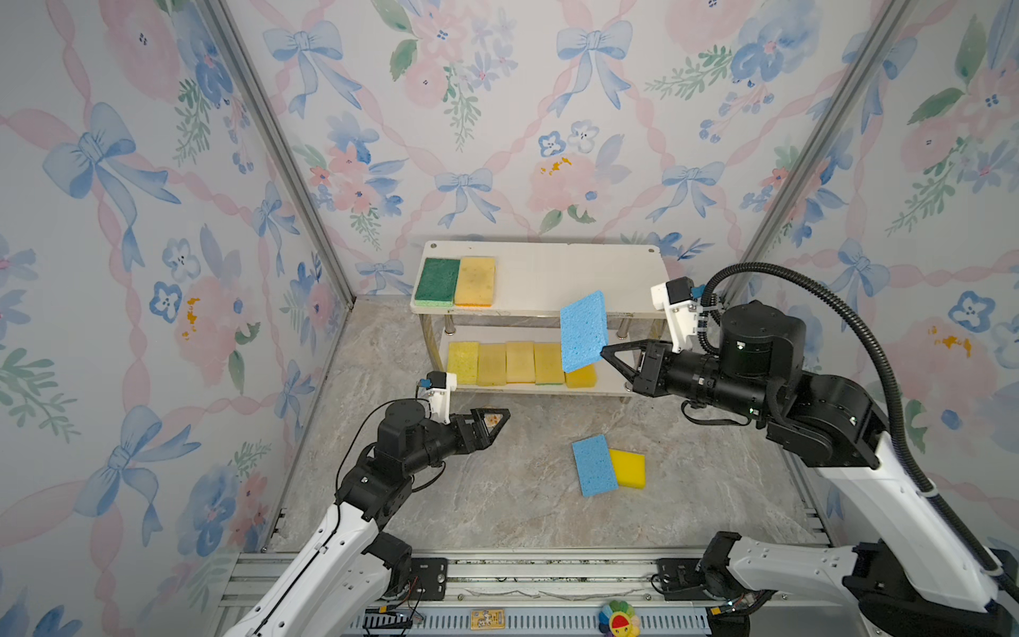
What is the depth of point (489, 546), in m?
0.80
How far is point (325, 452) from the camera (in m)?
0.92
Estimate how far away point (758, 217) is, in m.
1.05
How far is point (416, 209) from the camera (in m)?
1.04
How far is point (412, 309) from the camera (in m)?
0.74
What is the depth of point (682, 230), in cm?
109.4
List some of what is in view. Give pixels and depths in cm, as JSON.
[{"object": "green scouring sponge", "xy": [438, 280], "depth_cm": 74.9}, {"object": "pale yellow sponge under stack", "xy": [475, 287], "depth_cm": 74.0}, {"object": "yellow orange-backed sponge", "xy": [520, 364], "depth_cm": 97.5}, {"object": "pale yellow centre sponge", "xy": [492, 356], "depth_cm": 99.1}, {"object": "aluminium base rail frame", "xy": [594, 593], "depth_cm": 75.7}]
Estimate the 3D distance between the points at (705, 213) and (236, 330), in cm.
112.3
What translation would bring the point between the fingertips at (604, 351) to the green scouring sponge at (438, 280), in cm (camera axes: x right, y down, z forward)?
-27.2, -12.9, 19.0
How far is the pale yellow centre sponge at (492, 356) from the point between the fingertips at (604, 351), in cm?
47.1
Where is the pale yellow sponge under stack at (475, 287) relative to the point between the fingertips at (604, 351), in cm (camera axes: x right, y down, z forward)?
-20.0, -11.3, 18.1
